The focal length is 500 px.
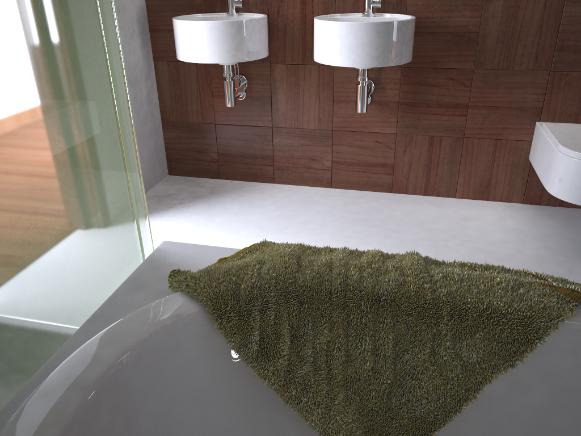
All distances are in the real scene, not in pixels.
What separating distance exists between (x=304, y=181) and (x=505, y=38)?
1.16 meters

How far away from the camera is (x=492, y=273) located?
1.04 meters

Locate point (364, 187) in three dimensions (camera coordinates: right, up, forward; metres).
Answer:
(0.39, 0.16, 2.63)

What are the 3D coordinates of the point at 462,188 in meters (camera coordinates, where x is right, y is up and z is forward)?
(0.86, 0.15, 2.51)

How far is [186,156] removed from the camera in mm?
2802

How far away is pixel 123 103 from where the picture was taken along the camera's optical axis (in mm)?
1054

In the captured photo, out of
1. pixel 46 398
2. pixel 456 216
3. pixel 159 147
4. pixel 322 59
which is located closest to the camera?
pixel 46 398

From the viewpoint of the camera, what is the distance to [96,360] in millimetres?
823

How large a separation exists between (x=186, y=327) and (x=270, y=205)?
5.24 ft

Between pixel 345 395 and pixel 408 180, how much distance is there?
5.63 feet

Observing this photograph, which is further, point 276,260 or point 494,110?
point 494,110

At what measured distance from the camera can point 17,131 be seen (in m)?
0.78

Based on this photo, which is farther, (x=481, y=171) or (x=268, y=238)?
(x=481, y=171)

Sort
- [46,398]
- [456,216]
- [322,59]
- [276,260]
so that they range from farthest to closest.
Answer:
1. [456,216]
2. [322,59]
3. [276,260]
4. [46,398]

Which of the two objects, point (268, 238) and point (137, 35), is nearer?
point (268, 238)

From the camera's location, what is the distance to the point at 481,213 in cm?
238

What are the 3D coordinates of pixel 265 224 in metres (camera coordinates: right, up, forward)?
(-0.11, -0.03, 2.31)

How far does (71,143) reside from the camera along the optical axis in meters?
0.90

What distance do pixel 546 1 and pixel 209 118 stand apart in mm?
1640

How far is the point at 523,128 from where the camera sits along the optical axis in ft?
7.59

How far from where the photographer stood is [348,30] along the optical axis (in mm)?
1920

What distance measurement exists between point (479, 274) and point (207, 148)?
78.5 inches

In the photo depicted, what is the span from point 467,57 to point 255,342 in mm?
1816
